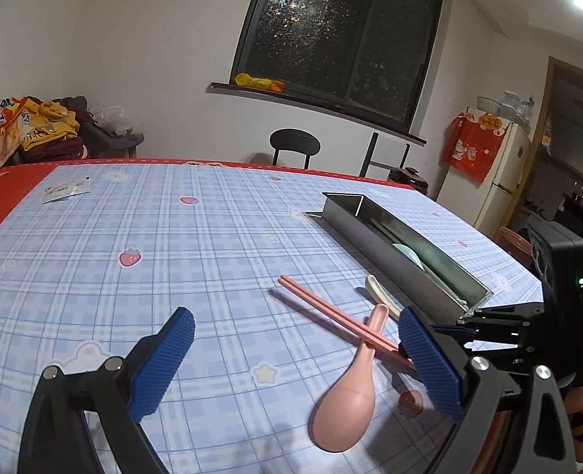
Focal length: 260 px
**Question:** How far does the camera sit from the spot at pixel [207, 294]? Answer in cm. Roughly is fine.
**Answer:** 22 cm

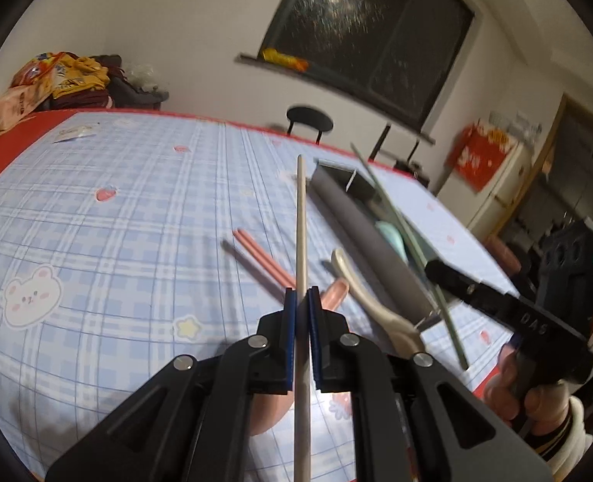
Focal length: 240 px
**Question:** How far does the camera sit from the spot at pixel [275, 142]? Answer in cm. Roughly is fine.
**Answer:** 49 cm

